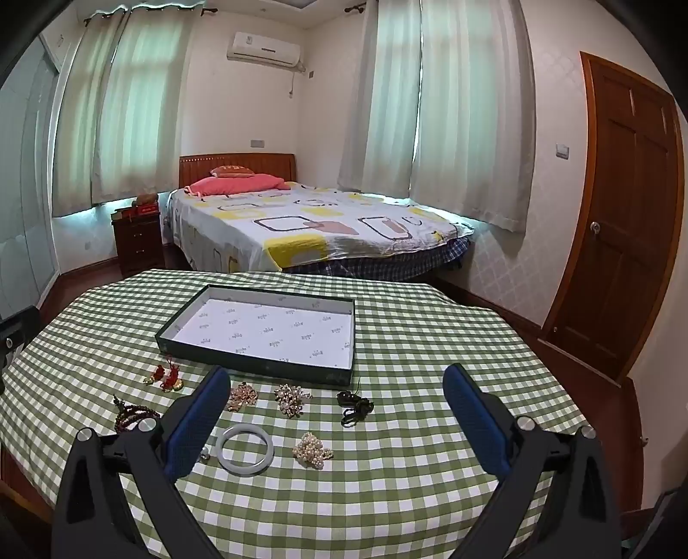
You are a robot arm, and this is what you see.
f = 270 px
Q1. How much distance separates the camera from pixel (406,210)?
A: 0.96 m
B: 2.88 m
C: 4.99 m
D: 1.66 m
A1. D

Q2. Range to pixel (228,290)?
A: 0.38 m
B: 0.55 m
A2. B

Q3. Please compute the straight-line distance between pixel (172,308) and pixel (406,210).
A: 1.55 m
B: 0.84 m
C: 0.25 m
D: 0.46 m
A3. A

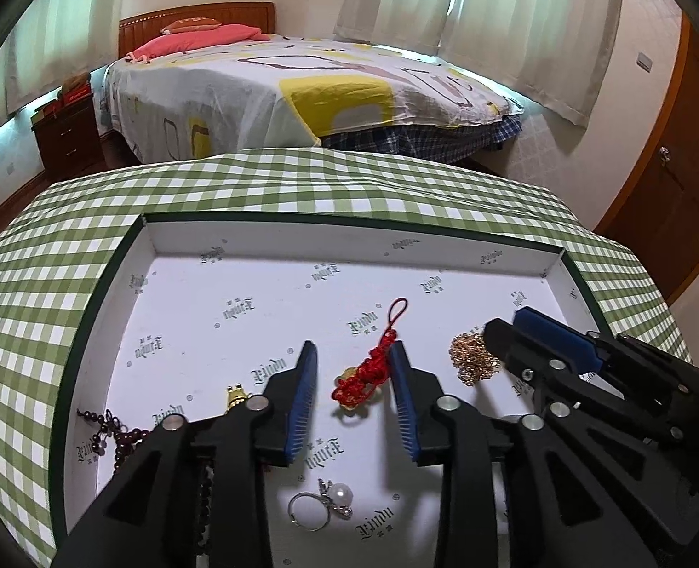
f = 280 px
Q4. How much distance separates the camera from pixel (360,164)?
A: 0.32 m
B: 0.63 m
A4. A

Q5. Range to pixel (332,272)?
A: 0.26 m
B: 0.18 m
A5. B

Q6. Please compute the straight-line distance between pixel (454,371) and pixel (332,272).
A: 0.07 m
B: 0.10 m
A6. B

